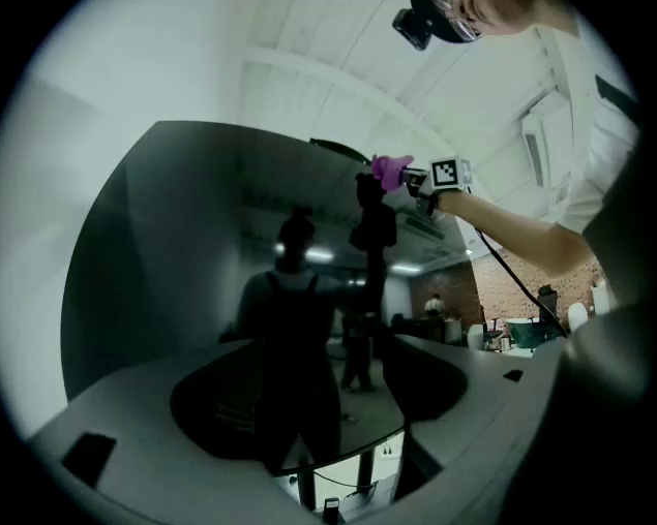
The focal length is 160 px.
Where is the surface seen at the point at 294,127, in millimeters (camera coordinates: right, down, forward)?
(-324, -1286, 1193)

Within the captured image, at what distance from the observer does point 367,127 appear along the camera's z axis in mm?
1208

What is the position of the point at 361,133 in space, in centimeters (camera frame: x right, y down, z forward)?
(32.9, -127.9, 127.3)

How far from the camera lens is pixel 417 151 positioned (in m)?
1.399

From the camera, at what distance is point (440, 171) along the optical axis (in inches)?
10.40

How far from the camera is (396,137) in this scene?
1280mm

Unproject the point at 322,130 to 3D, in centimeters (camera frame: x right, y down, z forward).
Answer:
(-5.9, -128.1, 124.8)

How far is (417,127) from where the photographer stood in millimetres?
1140

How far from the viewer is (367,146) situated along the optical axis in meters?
1.404

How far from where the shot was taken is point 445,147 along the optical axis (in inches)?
50.41

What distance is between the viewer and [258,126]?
112.3 centimetres

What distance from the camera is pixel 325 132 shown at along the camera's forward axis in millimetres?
1269
